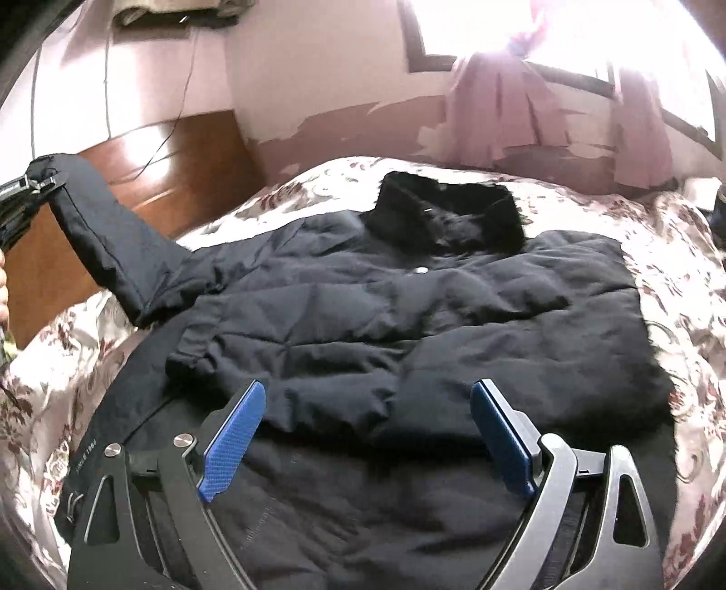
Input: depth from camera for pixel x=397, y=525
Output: around 114 mm
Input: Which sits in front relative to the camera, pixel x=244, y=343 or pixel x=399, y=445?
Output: pixel x=399, y=445
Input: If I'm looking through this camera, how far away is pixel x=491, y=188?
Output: around 361 mm
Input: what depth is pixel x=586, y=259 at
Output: around 216 mm
